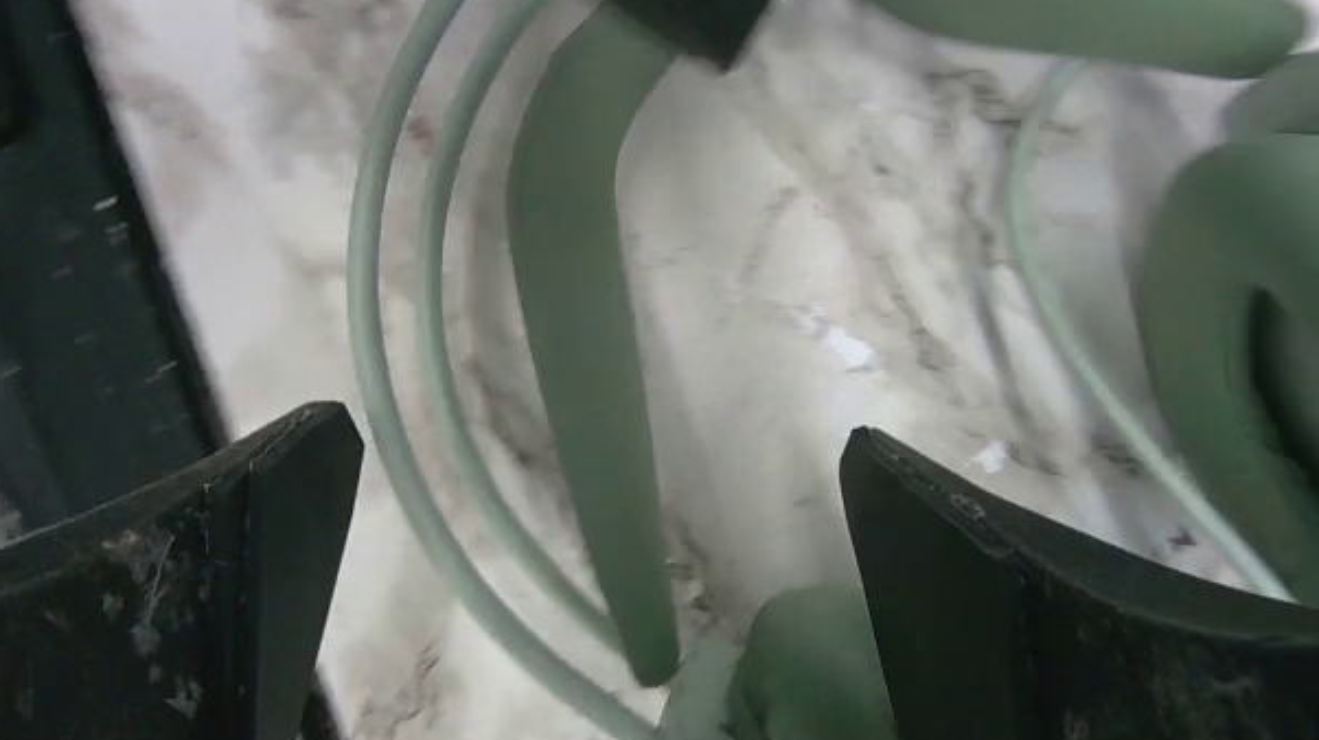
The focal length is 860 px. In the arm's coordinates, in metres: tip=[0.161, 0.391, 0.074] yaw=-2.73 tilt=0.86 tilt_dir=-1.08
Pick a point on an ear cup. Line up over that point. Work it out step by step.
Ear cup: at (1228, 270)
Spot straight below the gripper: (625, 418)
Gap right in the image ≈ 0.120 m
Gap up in the image ≈ 0.032 m
Image right, in the arm's axes = (cos(yaw), sin(yaw)) = (cos(-2.73), sin(-2.73)) = (-0.916, -0.400)
Image up, in the arm's axes = (-sin(yaw), cos(yaw)) = (0.400, -0.916)
Move = gap right × image right + gap up × image up = 0.120 × (-0.916, -0.400) + 0.032 × (0.400, -0.916) = (-0.097, -0.077) m
Goal = tip + move = (0.161, 0.391) + (-0.097, -0.077) = (0.064, 0.314) m
Length of the move = √((-0.097)² + (-0.077)²) = 0.124 m
Lined up before moving (within 0.02 m)? 0.124 ≥ 0.02, so no
